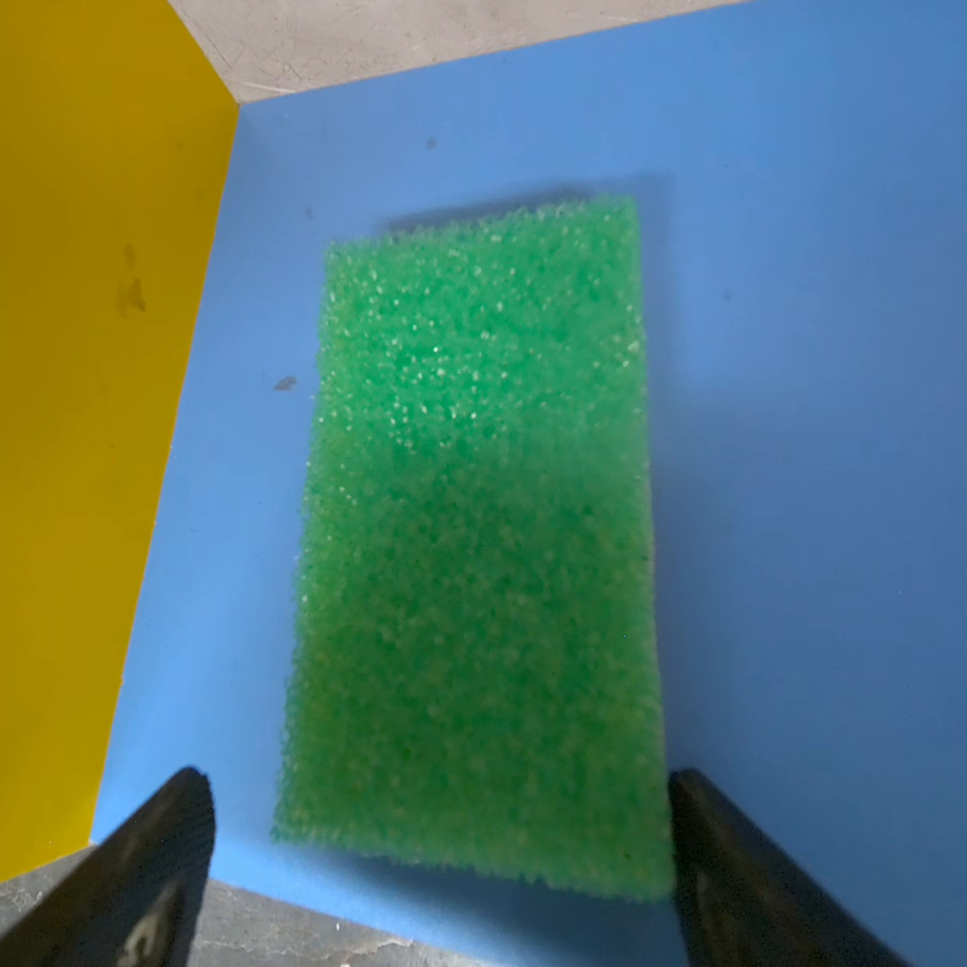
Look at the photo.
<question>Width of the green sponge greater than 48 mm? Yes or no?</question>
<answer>yes</answer>
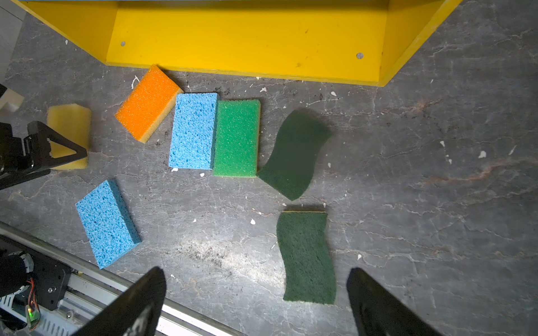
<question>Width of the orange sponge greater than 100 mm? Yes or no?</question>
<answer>no</answer>
